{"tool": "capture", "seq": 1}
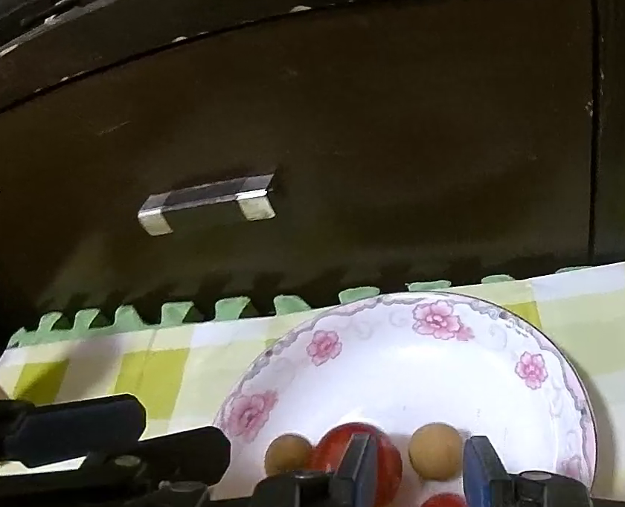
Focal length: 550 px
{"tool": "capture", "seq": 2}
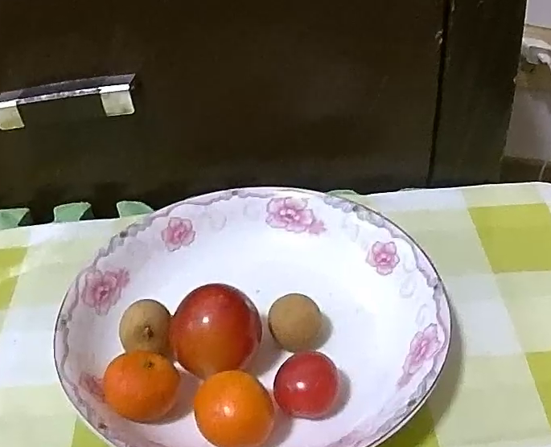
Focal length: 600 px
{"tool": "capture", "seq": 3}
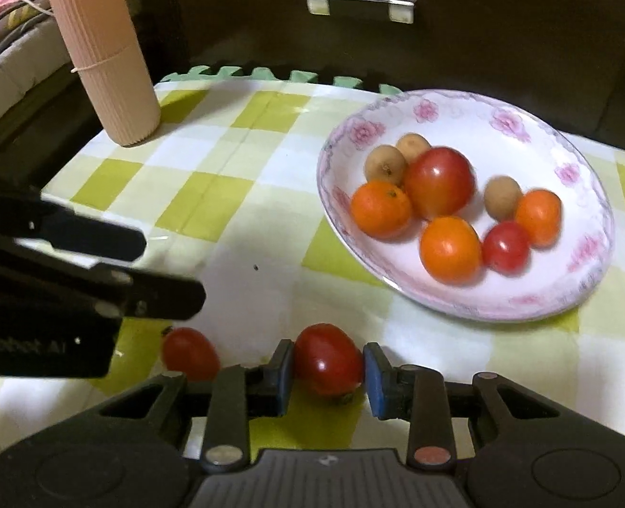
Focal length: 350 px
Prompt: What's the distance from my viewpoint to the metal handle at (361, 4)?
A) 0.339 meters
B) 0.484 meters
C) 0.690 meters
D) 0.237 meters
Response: D

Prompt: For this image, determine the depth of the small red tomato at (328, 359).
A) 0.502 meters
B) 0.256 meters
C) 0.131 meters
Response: C

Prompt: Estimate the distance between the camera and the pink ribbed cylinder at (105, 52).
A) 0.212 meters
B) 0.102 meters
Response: A

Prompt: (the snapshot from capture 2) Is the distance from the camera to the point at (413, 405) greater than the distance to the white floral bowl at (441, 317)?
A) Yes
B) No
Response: B

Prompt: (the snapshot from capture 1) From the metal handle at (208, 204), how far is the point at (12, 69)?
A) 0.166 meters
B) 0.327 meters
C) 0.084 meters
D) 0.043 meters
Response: A

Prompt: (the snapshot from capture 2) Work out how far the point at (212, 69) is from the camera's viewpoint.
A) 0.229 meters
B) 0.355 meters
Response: B

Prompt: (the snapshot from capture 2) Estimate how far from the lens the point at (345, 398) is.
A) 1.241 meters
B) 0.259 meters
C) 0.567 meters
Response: B

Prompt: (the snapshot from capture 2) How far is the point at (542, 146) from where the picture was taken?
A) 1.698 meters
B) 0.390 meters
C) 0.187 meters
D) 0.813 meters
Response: D

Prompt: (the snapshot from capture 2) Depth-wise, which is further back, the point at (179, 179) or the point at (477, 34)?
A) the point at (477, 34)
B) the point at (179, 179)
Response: B

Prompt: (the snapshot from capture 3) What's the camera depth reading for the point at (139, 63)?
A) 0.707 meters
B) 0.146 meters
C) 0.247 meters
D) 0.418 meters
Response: C

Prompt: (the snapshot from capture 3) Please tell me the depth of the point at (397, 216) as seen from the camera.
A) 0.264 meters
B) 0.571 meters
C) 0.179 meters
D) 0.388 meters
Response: C

